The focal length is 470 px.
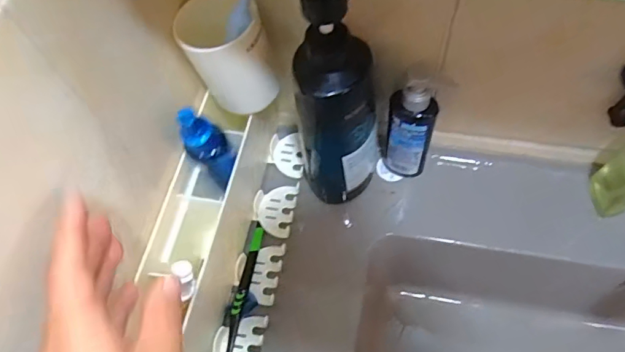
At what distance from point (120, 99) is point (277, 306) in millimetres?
250

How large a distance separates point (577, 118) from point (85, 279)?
1.437 ft

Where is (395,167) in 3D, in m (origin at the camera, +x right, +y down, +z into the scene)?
(0.092, -0.010, 0.513)

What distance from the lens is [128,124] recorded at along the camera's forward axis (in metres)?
0.335

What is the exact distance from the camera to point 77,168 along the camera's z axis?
0.956 feet

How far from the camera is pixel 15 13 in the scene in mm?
231

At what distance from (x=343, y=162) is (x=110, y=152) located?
0.646ft

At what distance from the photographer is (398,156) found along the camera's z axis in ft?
1.625

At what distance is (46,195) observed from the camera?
0.887 feet

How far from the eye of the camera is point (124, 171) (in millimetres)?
342

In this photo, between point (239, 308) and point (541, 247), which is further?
point (541, 247)

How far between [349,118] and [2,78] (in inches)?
9.21

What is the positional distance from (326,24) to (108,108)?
155 millimetres

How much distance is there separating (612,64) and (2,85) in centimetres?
43.4

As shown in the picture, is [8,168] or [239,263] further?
[239,263]

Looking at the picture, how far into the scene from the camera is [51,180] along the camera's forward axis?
272mm

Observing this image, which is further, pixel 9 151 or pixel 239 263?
pixel 239 263

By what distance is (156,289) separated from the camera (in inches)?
10.33

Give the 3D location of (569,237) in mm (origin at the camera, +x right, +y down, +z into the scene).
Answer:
(286, 68, 508)

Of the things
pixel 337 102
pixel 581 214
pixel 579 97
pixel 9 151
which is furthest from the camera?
pixel 581 214

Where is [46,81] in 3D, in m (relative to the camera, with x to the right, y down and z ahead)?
(-0.140, -0.050, 0.258)

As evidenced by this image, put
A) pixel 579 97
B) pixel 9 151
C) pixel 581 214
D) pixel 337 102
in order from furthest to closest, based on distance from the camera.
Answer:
1. pixel 581 214
2. pixel 579 97
3. pixel 337 102
4. pixel 9 151

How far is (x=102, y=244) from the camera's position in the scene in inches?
11.29
